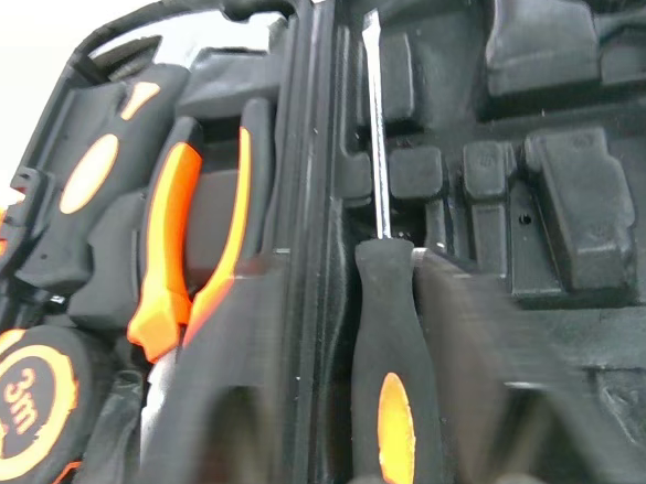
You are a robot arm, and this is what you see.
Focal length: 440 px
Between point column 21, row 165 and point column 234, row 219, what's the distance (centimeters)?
That's roughly 12.6 cm.
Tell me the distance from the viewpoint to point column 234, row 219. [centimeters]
It's 15.0 cm away.
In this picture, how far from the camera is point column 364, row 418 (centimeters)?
About 11.4 cm from the camera.
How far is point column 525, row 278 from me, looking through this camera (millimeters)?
124 mm from the camera.
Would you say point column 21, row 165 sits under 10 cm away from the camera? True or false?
False
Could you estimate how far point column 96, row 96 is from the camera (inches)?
I'd say 8.4 in.
